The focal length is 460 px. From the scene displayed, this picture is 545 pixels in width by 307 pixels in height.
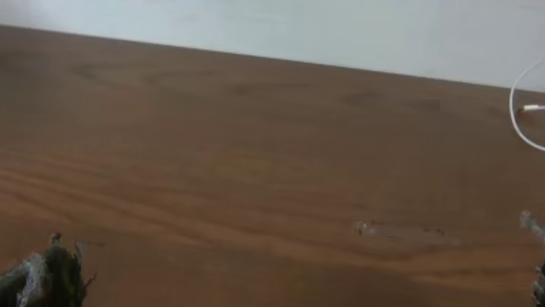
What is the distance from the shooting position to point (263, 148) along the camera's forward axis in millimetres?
447

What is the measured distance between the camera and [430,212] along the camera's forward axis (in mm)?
378

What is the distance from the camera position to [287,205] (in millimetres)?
379

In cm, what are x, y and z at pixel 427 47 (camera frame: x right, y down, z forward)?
(20.2, -13.7, 57.8)

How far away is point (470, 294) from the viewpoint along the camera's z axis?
0.309 meters

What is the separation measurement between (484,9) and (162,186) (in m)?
0.431

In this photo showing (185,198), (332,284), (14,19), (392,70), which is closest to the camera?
(332,284)

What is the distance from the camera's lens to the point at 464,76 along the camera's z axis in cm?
58.9

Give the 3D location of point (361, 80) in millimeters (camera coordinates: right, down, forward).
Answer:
(115, -94, 583)

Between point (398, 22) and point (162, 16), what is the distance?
315 mm

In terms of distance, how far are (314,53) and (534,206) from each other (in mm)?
336

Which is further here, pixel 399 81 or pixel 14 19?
pixel 14 19

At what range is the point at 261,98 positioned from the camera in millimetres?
530

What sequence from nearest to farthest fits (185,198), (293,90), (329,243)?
(329,243) < (185,198) < (293,90)

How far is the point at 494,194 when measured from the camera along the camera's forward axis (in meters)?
0.400

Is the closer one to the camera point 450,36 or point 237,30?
point 450,36

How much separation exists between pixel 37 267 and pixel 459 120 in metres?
0.495

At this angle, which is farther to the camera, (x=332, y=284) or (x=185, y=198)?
(x=185, y=198)

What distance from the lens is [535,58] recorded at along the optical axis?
0.559 meters

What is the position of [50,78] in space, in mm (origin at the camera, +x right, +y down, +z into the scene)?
(-258, -87, 547)

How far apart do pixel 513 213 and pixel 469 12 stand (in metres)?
0.282

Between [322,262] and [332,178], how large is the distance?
9.9 centimetres

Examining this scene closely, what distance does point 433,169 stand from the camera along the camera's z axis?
42.8 cm
